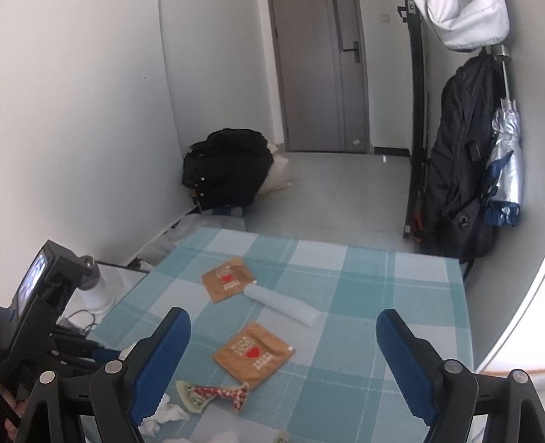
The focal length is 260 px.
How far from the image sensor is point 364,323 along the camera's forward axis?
256mm

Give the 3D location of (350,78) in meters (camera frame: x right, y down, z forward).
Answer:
(0.685, -1.309, 2.080)

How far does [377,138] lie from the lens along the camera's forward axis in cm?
226.3

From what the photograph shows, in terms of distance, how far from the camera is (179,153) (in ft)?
4.38

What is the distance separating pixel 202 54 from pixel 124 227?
3.753 feet

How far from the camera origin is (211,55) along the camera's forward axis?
4.810 ft

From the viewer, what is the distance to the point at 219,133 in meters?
1.30

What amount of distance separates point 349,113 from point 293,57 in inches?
30.21

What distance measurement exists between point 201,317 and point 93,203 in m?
0.88

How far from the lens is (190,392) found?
7.76 inches

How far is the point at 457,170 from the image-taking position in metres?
0.40

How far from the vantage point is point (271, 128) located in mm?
2485

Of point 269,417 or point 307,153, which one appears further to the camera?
point 307,153

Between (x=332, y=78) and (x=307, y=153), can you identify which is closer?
(x=332, y=78)

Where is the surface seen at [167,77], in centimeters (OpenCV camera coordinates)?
(-55.5, -76.4, 116.2)

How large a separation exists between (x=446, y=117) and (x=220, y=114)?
5.047 feet

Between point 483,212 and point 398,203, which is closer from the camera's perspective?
point 483,212

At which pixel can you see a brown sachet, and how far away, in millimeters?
(252, 354), 240 millimeters
